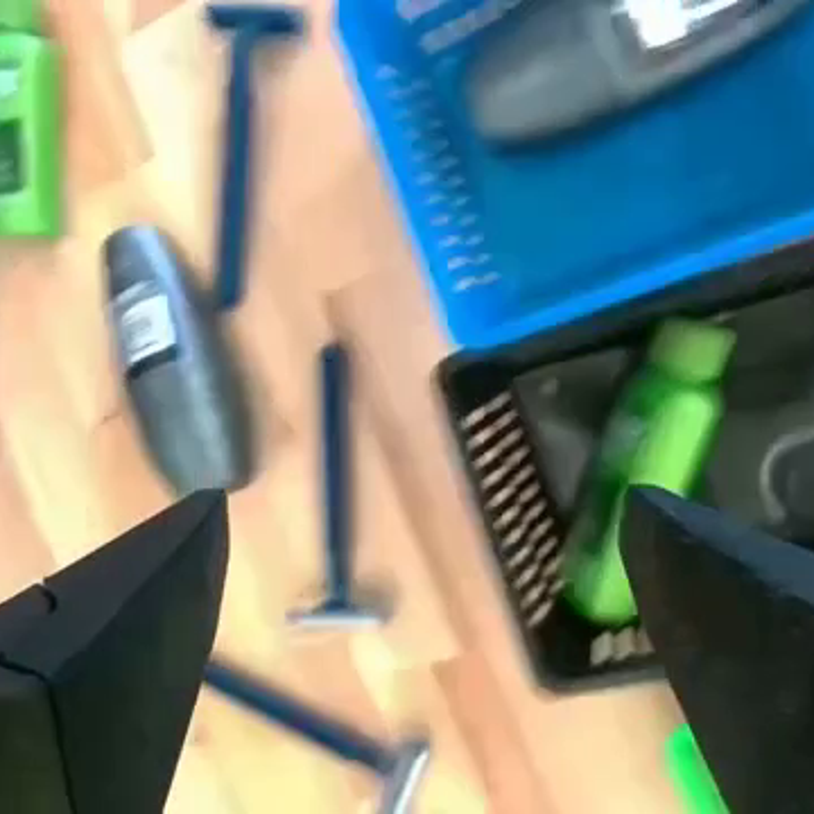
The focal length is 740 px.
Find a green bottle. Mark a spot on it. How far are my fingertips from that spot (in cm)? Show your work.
Where the fingertips would meet: pixel (443, 531), depth ≈ 10.9 cm
Green bottle: pixel (663, 419), depth ≈ 22.4 cm
Forward = object depth − fingertip depth = 22.4 − 10.9 = 11.5 cm
Right of the fingertips ≈ 7.8 cm
Down from the fingertips ≈ -1.4 cm
Straight-line distance = √(forward² + right² + down²) = √(11.5² + 7.8² + (-1.4)²) = 14.0 cm
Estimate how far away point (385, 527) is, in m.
0.299
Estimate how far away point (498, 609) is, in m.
0.290
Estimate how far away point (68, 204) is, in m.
0.321
